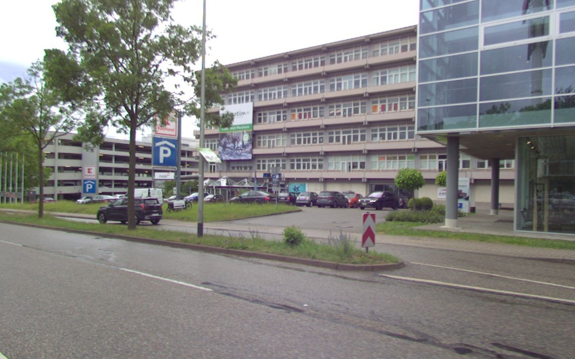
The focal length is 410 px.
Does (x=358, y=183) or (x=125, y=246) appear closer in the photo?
(x=125, y=246)

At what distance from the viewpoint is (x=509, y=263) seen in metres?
9.94

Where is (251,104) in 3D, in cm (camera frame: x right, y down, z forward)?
(-659, -1338, 7531)

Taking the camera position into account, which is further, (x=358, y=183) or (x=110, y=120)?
(x=358, y=183)

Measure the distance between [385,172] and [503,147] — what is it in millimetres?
39426

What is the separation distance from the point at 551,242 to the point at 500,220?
38.6ft

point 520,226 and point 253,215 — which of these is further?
point 253,215

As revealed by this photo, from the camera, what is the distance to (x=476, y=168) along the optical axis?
55311mm

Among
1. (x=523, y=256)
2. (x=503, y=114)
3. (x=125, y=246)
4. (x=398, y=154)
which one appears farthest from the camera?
(x=398, y=154)

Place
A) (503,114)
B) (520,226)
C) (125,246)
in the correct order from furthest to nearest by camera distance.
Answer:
(520,226)
(503,114)
(125,246)

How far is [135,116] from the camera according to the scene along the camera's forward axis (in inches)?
640

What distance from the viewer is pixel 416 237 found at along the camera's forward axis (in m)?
15.5

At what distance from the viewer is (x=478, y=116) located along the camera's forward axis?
55.0ft

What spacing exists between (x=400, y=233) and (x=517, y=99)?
6.66 metres

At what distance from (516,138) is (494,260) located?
31.0 ft

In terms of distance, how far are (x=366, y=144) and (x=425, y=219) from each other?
143 feet

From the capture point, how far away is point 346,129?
66.1 metres

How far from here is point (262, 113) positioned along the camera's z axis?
75.7 m

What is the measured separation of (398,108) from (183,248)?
178 feet

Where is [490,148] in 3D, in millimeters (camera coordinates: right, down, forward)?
(11322, -1671, 23236)

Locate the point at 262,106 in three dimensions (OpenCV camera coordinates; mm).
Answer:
(-4693, -12948, 74198)

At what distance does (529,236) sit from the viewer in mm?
15726

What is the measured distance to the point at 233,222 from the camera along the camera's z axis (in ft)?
81.2
